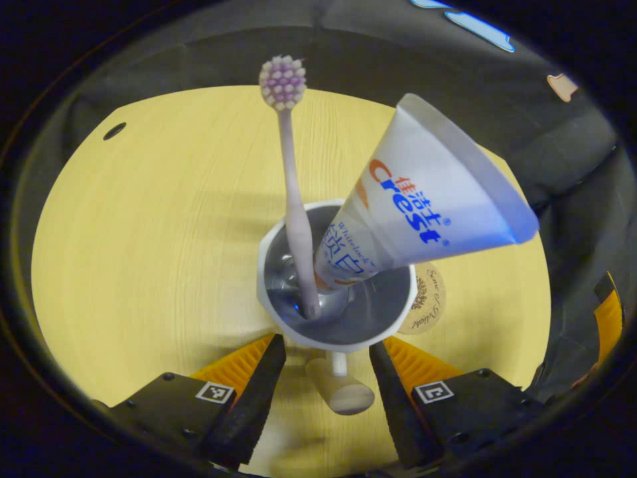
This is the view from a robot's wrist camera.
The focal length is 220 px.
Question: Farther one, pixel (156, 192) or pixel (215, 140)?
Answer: Pixel (215, 140).

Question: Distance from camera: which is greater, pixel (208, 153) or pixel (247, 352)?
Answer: Pixel (208, 153).

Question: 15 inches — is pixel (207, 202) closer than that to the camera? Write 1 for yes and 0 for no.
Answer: 1

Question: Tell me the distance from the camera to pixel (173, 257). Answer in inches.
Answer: About 6.3 inches.

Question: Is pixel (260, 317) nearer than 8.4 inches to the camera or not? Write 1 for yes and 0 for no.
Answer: 1

